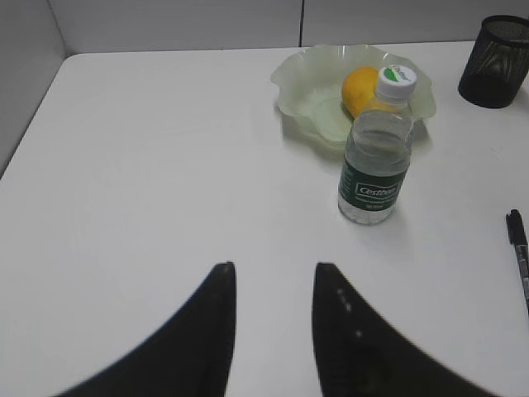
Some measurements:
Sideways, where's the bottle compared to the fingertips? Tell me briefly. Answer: Best guess: 9.8 cm right.
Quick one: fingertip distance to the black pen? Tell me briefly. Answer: Distance is 40.7 cm.
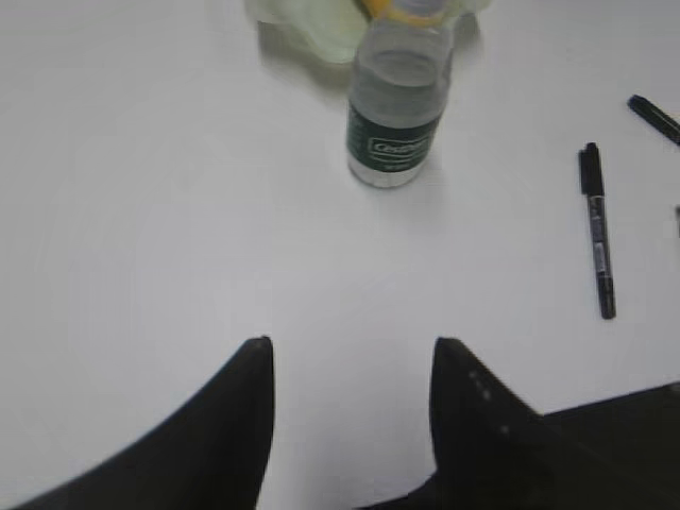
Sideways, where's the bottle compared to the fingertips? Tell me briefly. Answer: Best guess: 3.0 cm right.
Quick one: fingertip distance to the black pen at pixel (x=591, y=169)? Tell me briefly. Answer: Distance is 34.4 cm.
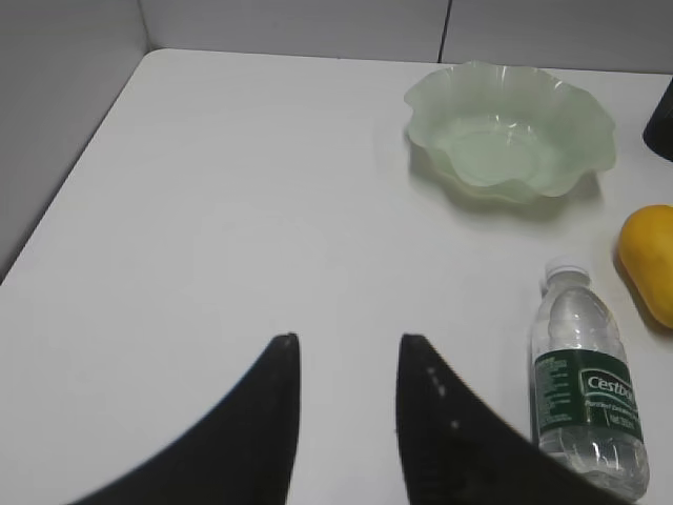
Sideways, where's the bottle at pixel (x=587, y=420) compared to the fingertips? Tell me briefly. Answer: Best guess: 14.4 cm right.
